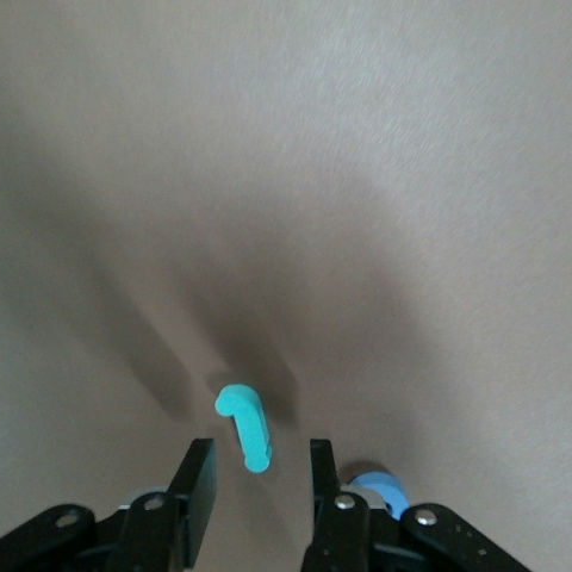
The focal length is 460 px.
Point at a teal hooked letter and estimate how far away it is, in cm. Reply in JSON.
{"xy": [244, 426], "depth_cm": 16.6}
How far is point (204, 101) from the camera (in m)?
0.150
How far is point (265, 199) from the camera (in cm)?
15.6
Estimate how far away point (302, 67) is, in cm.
14.6
